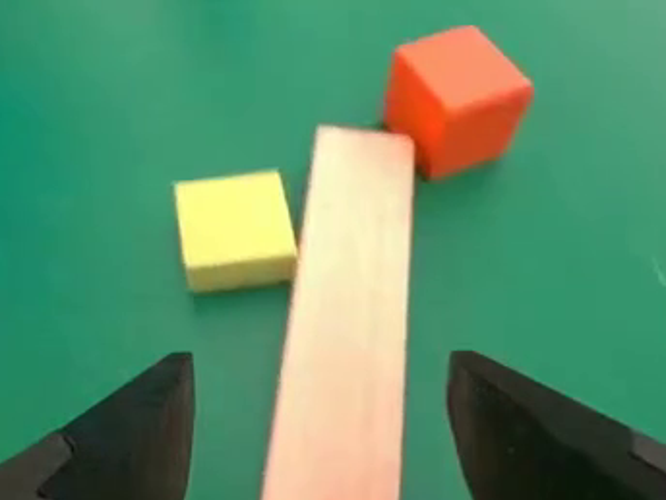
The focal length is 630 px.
Q1. The spot at pixel [608, 130] and the yellow block at pixel [235, 225]: which of them is farther from the lens?
Options: the yellow block at pixel [235, 225] | the spot at pixel [608, 130]
A1. the spot at pixel [608, 130]

Q2. Given the spot at pixel [347, 417] and the red cube at pixel [455, 99], return the one closer to the camera.
Options: the red cube at pixel [455, 99] | the spot at pixel [347, 417]
A2. the spot at pixel [347, 417]

Q3. What's the camera depth reading for the tan bar at pixel [343, 343]?
Options: 298 mm | 156 mm | 82 mm
A3. 156 mm

Q4. For the log: distance between the yellow block at pixel [235, 225] and the red cube at pixel [455, 99]?
Options: 111 mm | 175 mm | 276 mm | 70 mm
A4. 70 mm

